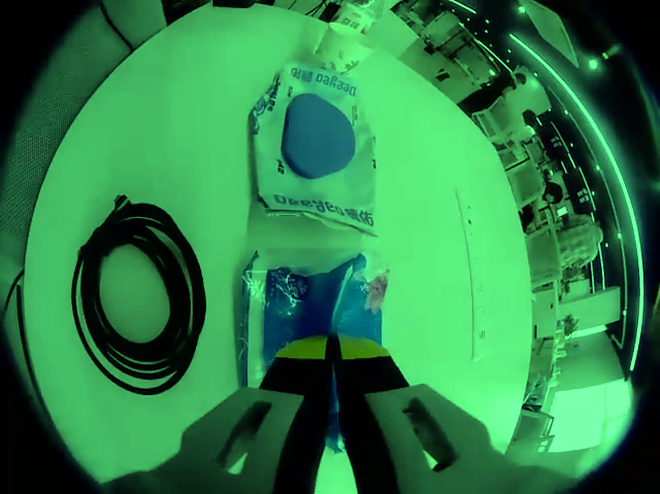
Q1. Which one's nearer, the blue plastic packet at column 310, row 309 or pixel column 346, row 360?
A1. Pixel column 346, row 360

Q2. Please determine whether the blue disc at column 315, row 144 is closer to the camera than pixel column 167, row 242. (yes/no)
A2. No

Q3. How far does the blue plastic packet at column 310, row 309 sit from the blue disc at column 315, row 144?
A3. 0.146m

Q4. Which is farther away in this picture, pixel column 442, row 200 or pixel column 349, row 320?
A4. Pixel column 442, row 200

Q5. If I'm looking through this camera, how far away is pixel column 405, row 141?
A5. 0.292m

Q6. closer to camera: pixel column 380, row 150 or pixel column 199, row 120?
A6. Pixel column 199, row 120

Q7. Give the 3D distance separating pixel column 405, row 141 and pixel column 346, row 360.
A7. 0.310m

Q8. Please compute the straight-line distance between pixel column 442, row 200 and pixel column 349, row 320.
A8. 0.263m

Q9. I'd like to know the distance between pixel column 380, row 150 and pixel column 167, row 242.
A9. 0.250m

